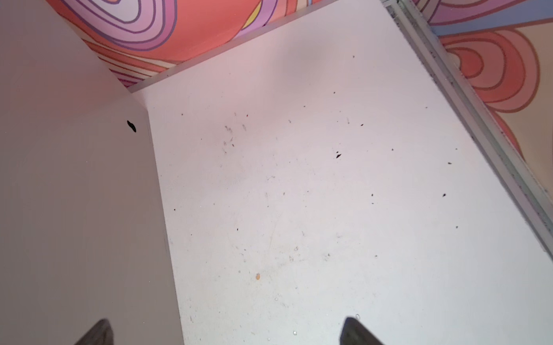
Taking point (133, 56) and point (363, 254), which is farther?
point (133, 56)

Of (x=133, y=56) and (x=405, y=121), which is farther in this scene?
(x=133, y=56)

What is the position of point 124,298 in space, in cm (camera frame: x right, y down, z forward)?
(-16.2, 12.7, 25.3)

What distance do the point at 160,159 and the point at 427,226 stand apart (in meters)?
0.401

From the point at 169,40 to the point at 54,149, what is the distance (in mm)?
343

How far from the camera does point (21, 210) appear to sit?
16.5 centimetres

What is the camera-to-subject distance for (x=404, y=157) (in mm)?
404

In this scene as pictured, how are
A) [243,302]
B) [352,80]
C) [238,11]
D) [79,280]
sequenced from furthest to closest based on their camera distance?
[238,11]
[352,80]
[243,302]
[79,280]

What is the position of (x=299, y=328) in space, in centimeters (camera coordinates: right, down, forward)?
(2.6, 18.5, 34.1)

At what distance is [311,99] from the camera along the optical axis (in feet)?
1.476

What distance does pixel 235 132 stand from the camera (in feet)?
1.452

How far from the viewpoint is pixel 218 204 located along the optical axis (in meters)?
0.403

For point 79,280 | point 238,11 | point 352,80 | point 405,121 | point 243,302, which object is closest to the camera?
point 79,280

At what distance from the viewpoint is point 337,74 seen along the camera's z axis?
0.459m

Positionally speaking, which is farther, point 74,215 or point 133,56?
point 133,56

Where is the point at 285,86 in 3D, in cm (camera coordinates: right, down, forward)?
(1.0, -13.5, 46.3)

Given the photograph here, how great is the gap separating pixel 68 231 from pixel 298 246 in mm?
277

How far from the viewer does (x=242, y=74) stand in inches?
18.91

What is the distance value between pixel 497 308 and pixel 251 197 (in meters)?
0.300

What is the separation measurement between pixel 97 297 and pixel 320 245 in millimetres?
272

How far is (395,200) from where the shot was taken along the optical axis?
0.386 meters

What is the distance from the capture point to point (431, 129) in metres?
0.414

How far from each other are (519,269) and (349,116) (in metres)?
0.251
